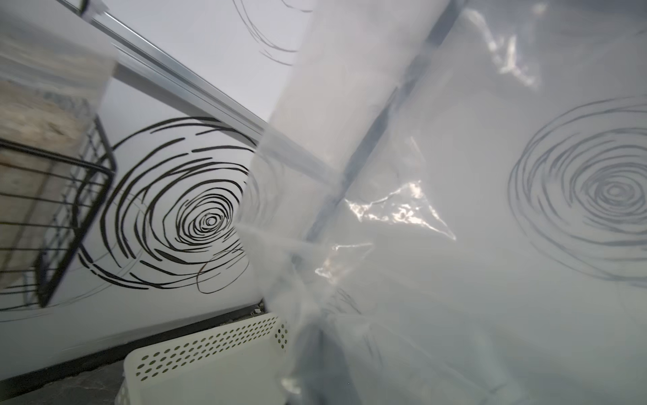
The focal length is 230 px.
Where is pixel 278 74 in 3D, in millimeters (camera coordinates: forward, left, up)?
(336, 63, 181)

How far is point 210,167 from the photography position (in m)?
0.344

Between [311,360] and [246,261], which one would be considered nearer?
[311,360]

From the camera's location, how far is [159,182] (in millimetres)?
305

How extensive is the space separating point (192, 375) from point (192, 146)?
0.374 meters

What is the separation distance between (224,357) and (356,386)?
0.272m

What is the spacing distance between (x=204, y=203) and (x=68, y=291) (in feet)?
0.632

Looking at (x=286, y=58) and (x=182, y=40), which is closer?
(x=182, y=40)

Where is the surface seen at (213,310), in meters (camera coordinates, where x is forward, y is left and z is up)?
(0.546, 0.260, -0.239)

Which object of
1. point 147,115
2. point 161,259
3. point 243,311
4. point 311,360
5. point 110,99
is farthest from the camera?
point 243,311

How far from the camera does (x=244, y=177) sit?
1.317 ft

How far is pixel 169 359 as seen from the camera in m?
0.360

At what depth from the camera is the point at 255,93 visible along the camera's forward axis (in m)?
0.321

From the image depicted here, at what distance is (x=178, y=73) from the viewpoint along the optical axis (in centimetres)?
23.0

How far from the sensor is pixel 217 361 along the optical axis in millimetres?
448

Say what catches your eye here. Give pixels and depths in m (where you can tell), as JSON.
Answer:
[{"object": "white tray", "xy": [210, 357], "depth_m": 0.435}, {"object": "wire basket", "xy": [53, 210]}]

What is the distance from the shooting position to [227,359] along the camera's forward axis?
0.463 meters
